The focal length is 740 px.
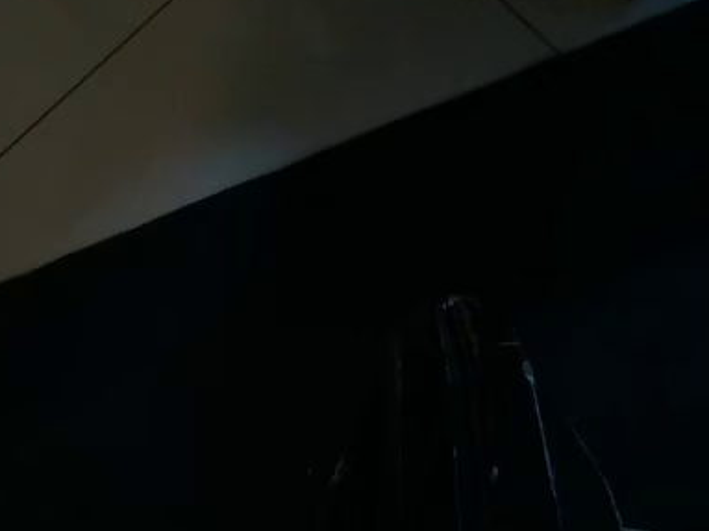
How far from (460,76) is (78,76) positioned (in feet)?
1.325

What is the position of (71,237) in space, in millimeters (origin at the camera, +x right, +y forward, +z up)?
(-285, 770, 29)

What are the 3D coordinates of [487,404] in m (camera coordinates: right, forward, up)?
(0.015, 0.080, -0.015)

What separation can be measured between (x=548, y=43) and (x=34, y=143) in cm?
54.0

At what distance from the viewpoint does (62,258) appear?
768 millimetres

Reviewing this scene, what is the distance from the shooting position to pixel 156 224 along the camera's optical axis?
75.3 centimetres

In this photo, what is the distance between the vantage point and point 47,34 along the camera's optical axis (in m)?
0.809

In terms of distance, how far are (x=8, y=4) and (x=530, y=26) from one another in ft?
1.855

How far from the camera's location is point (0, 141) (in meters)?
0.802

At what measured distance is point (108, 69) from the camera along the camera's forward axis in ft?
2.592

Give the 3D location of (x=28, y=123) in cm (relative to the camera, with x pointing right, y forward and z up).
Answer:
(-34.3, 79.9, 15.1)

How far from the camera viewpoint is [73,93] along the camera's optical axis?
79.4cm

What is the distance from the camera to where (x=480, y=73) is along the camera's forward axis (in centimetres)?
71.3

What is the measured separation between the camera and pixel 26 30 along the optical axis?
0.814 m

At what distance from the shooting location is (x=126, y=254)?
0.755 metres
